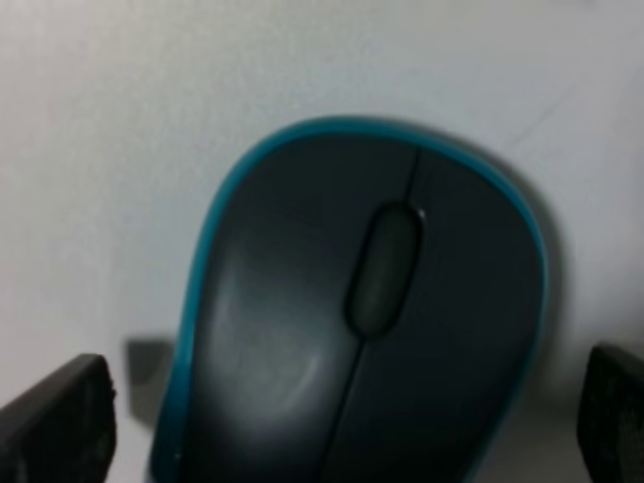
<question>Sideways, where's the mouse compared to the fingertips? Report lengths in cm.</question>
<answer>Right by 0.2 centimeters</answer>
